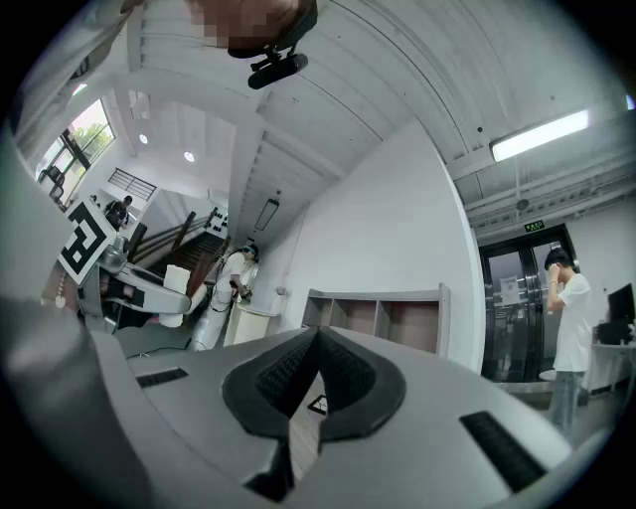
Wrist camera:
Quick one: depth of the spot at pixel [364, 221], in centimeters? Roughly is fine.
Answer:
Roughly 115 centimeters.
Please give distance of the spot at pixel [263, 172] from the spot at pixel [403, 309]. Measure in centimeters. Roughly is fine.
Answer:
Best guess: 250 centimeters.
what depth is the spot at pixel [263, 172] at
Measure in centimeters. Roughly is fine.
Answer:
214 centimeters from the camera.
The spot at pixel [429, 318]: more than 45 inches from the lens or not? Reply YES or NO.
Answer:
NO.
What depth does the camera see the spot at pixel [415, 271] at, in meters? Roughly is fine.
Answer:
The depth is 0.64 meters.
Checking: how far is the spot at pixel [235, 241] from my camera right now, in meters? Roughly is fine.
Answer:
4.74 meters or so.
